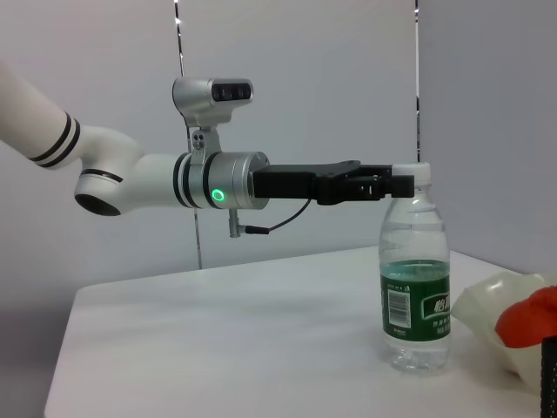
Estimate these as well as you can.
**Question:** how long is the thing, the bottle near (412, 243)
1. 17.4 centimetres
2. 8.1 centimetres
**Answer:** 1. 17.4 centimetres

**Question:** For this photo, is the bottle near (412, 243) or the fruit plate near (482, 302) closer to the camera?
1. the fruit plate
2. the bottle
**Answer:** 2. the bottle

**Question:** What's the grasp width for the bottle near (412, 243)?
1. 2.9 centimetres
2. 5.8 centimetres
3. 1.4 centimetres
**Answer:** 2. 5.8 centimetres

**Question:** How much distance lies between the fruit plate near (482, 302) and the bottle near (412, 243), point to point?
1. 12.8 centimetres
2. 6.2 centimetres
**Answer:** 1. 12.8 centimetres

